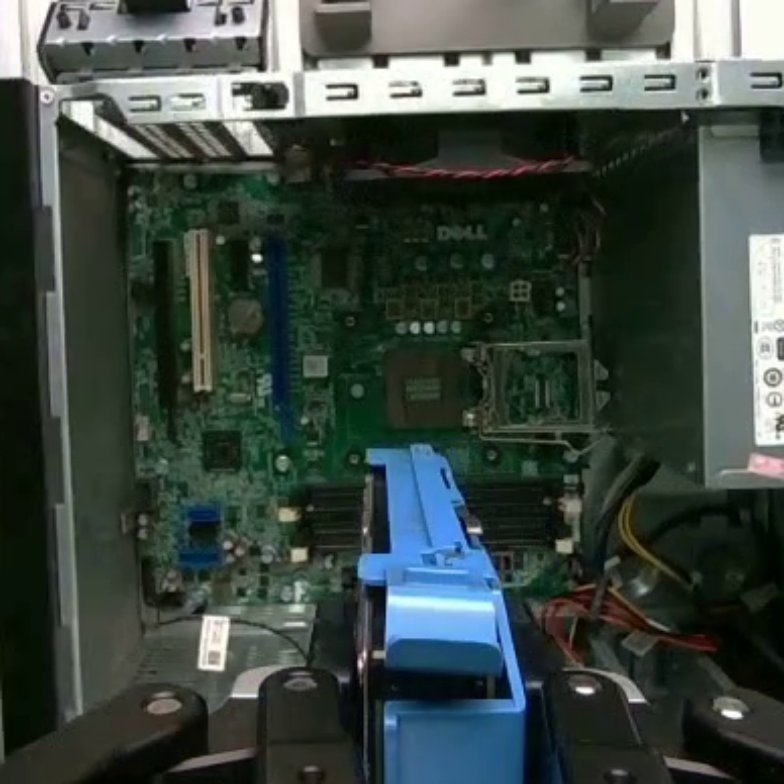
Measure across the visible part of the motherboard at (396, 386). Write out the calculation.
True size: about 24.6 cm
Opposite edges: (134, 390), (592, 384)
Apparent size = sqrt((592 - 134)^2 + (390 - 384)^2) = 458 px
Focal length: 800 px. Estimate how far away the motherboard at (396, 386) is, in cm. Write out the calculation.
Distance from the camera = focal length * true size / apparent size = 800 * 24.6 / 458 = 43.0 cm
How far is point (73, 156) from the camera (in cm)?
31.3
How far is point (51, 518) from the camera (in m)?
0.284
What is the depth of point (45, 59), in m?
0.313
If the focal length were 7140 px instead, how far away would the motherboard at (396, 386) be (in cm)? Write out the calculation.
Distance from the camera = focal length * true size / apparent size = 7140 * 24.6 / 458 = 383.5 cm
